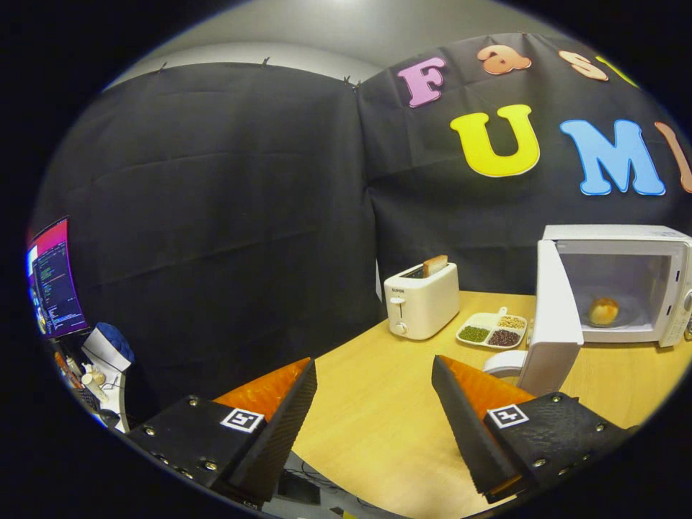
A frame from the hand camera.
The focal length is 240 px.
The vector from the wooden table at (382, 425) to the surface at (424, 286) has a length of 12 inches.
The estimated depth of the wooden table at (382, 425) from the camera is 11 inches.
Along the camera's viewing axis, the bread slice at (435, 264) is 21 inches out.
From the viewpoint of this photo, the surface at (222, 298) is 26 inches away.
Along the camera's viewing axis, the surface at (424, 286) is 18 inches out.
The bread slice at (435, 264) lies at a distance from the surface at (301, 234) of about 19 inches.
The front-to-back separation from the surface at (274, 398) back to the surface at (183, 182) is 19 inches.
